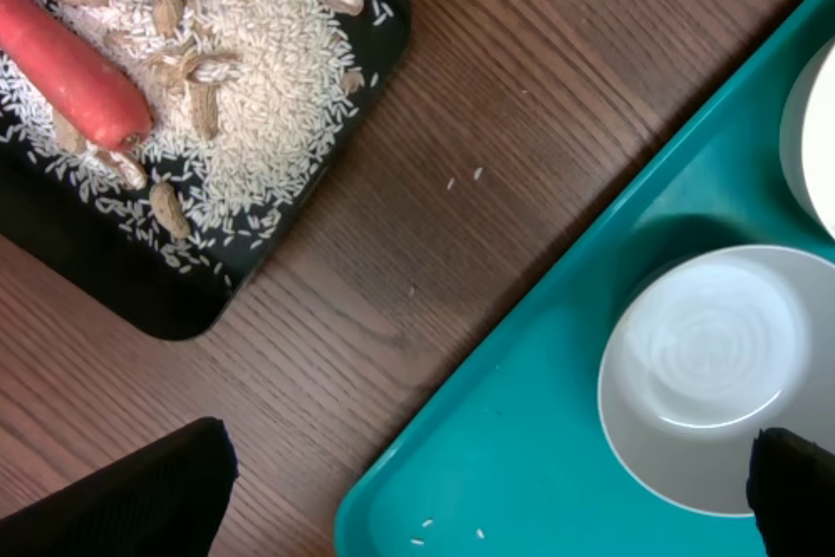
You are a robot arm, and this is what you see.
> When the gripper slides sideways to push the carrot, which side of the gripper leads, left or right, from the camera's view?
left
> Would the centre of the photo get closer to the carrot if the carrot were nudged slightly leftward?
no
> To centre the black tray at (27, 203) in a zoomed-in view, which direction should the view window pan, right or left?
left
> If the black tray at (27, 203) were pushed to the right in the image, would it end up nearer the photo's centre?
yes
